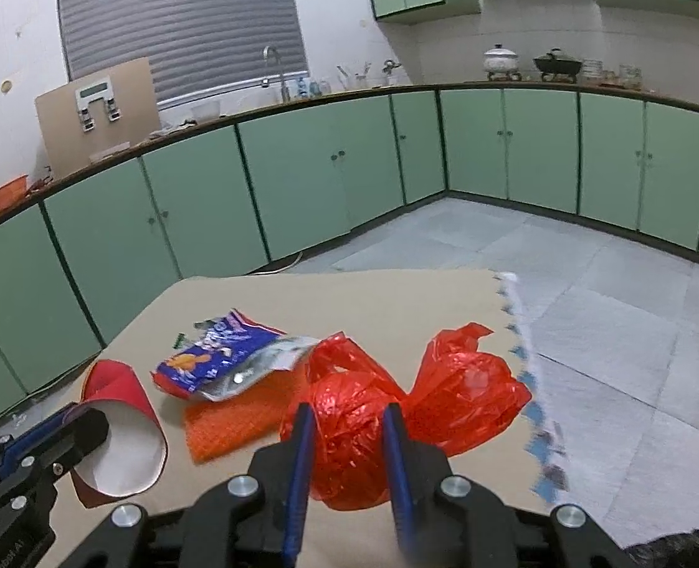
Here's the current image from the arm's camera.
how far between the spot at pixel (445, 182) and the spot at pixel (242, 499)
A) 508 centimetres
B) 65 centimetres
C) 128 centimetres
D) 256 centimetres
D)
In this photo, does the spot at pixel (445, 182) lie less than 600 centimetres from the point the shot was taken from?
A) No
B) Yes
B)
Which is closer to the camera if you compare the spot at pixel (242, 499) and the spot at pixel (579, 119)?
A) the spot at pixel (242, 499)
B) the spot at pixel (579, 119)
A)
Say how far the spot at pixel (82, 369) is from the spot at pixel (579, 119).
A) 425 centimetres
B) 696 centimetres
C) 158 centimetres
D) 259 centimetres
D)
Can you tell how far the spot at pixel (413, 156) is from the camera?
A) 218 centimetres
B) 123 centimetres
A)
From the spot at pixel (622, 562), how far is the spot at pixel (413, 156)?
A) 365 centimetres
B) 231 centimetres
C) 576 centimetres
B)
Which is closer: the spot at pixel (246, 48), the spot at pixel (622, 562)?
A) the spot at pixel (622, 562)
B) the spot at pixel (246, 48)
A)
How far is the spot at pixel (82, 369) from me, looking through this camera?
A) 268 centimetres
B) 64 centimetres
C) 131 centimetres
C)
